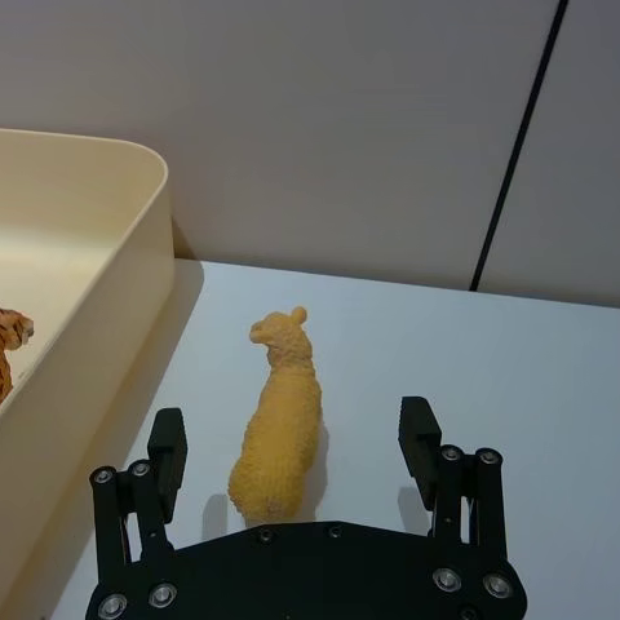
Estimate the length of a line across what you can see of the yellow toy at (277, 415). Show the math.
Physical span ≈ 2.6 cm
Edges: (253, 412), (320, 422)
Apparent span = √((320 − 253)² + (422 − 412)²) = 68 px
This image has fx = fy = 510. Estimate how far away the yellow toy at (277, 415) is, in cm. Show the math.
Depth = focal length × physical span / apparent span = 510 × 2.6 / 68 = 19.5 cm
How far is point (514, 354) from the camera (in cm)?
28.6
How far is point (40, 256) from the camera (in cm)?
34.3
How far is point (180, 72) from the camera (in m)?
0.268
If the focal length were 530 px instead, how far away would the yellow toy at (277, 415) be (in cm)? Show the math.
Depth = focal length × physical span / apparent span = 530 × 2.6 / 68 = 20.3 cm
